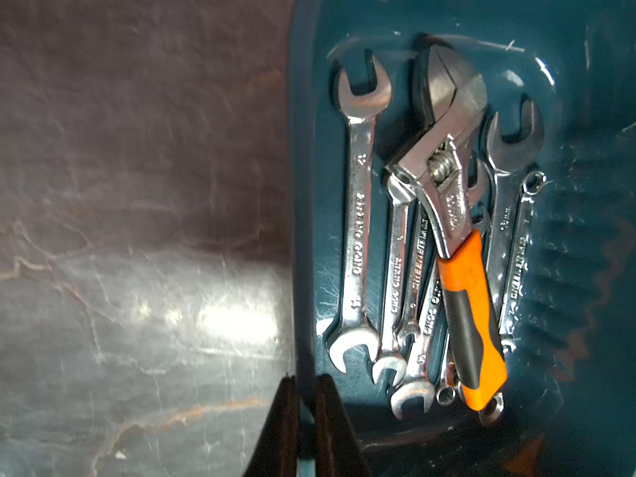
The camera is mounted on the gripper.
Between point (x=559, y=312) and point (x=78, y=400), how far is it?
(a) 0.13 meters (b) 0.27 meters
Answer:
(b) 0.27 meters
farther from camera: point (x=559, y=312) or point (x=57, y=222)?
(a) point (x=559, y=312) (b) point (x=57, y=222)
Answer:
(a) point (x=559, y=312)
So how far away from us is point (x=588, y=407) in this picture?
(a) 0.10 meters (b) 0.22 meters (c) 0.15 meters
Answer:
(c) 0.15 meters
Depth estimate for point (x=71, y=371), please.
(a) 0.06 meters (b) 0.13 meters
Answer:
(b) 0.13 meters
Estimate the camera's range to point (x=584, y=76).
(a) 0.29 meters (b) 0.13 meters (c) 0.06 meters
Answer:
(b) 0.13 meters
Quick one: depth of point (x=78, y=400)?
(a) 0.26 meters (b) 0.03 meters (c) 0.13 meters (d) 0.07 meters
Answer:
(c) 0.13 meters
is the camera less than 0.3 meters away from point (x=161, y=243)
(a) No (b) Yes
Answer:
(b) Yes
